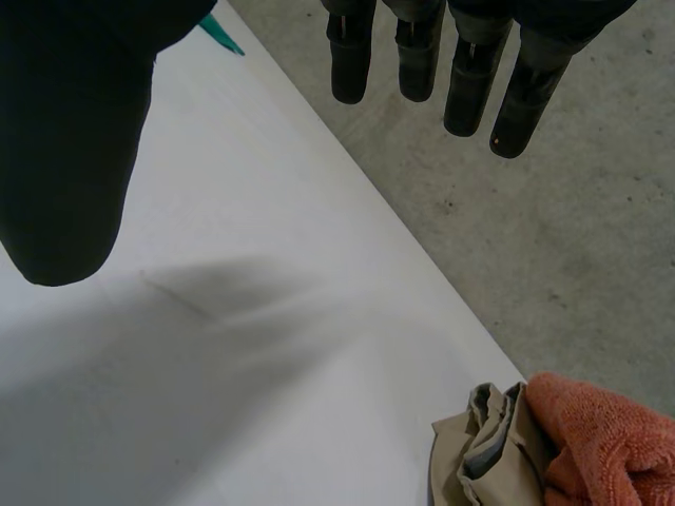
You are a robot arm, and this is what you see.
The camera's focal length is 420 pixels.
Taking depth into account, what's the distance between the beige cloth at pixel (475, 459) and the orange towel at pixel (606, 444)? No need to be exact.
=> Straight line: 8 centimeters.
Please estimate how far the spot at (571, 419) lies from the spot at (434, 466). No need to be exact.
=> Estimated: 9 centimeters.
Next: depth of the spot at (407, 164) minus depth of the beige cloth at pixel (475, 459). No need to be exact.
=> Just about 41 centimeters.
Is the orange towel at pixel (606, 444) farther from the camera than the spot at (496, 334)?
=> No.
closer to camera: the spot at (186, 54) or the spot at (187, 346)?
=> It's the spot at (187, 346).
